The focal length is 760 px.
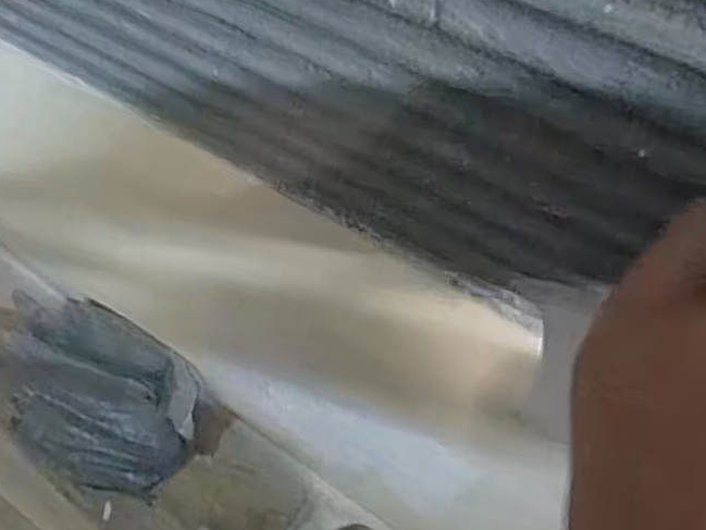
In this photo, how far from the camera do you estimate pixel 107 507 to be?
550 millimetres

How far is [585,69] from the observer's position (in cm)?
15.2

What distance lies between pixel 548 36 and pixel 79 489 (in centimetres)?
51.3

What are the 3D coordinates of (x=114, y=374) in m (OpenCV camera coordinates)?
(-0.185, 0.084, 0.579)

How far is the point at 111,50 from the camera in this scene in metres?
0.250

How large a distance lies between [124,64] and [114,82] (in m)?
0.017

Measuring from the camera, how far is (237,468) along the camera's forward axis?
570 millimetres

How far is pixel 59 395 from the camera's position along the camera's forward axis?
1.912 ft

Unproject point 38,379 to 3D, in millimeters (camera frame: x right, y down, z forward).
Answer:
(-244, 88, 576)

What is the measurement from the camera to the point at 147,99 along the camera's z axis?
262 millimetres

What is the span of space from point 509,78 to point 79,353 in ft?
1.646

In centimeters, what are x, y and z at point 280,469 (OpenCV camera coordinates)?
(-5.5, 15.0, 56.9)

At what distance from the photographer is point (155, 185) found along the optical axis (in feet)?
1.282

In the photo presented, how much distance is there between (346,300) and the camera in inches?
11.59

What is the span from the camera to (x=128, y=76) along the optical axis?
256 millimetres

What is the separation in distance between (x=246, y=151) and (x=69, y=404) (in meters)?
0.409
